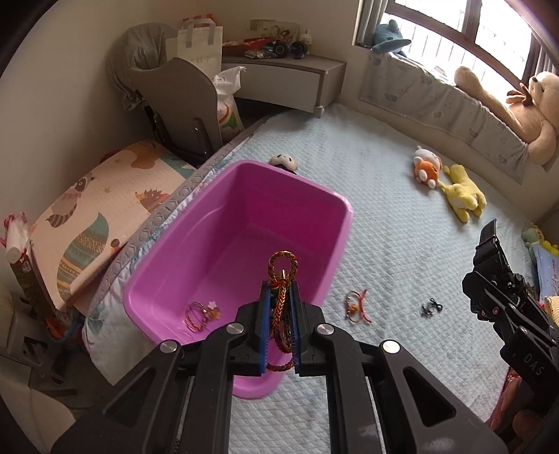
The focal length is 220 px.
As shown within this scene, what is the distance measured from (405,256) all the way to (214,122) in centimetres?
77.7

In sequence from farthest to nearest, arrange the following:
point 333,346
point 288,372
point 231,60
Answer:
point 231,60 → point 288,372 → point 333,346

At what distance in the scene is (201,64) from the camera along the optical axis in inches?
25.56

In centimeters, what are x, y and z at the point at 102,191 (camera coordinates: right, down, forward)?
(-61.0, -14.4, 54.0)

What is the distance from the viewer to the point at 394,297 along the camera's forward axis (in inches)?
18.05

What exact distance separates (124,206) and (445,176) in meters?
1.312

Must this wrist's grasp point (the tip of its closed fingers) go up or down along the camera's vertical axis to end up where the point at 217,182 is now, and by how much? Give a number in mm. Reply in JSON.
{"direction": "up", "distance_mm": 129}

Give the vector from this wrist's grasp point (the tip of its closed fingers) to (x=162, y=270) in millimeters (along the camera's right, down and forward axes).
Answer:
(-193, 25, 182)

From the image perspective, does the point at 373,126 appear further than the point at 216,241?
Yes

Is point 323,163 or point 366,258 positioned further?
point 323,163

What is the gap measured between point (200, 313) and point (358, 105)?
1.228m

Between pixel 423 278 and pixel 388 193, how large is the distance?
311 mm

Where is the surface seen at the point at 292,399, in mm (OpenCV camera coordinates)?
(26, 329, 332)

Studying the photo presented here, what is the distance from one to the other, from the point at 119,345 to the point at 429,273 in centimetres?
82.1

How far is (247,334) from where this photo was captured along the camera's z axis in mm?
73

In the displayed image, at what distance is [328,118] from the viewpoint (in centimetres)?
90.0

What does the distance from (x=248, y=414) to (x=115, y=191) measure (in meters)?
0.746

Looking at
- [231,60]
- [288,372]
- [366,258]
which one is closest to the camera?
[288,372]

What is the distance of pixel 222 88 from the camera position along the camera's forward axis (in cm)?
62.9

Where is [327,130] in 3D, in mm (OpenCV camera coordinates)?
(209, -447, 837)

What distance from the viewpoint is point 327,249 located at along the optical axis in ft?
1.268

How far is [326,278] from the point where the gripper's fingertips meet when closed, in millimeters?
173

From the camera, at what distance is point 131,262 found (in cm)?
44.9

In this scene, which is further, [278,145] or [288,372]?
[278,145]

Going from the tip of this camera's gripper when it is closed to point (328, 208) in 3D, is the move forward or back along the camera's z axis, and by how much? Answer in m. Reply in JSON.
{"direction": "forward", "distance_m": 0.267}

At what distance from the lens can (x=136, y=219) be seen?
0.545m

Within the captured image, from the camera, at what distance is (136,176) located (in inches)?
24.43
